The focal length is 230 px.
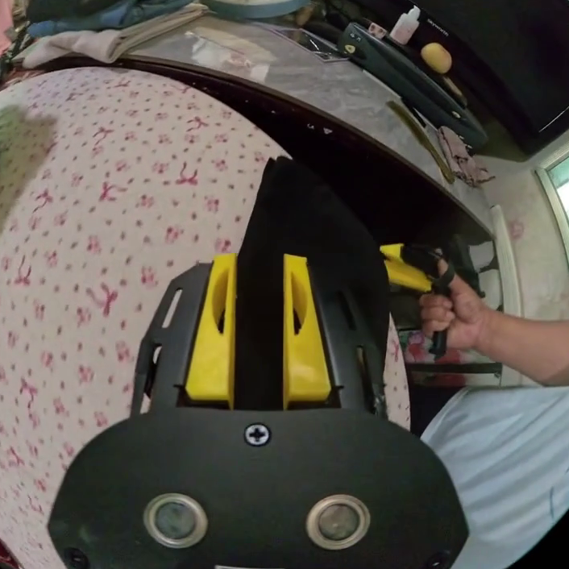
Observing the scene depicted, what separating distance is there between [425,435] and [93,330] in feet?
1.845

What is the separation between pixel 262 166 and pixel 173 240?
0.519 ft

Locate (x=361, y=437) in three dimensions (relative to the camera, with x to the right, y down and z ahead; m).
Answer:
(0.021, 0.040, 0.051)

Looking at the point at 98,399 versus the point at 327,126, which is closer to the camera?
the point at 98,399

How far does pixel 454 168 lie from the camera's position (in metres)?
0.425

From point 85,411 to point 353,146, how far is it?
0.552 meters

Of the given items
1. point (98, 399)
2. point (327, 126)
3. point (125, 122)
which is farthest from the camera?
point (327, 126)

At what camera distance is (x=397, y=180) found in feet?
1.331

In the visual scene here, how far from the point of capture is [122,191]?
0.213 m

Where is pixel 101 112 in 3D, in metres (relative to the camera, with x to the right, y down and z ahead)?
(-0.280, -0.262, 0.212)

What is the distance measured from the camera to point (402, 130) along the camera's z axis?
15.43 inches

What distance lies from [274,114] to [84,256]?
1.218 ft

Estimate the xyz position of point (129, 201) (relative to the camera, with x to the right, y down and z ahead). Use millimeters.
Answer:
(-181, -94, 215)

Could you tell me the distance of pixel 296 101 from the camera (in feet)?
1.004

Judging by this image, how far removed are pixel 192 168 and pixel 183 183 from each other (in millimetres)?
27

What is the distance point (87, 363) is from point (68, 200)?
197mm

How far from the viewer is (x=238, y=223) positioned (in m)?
0.256

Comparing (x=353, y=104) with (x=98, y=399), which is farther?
(x=353, y=104)

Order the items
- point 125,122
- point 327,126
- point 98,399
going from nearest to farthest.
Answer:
point 98,399 < point 125,122 < point 327,126

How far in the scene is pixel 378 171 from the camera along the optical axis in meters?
0.396

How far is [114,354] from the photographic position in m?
0.185

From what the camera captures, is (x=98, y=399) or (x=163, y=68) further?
(x=163, y=68)

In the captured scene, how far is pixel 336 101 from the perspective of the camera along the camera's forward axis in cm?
33.7
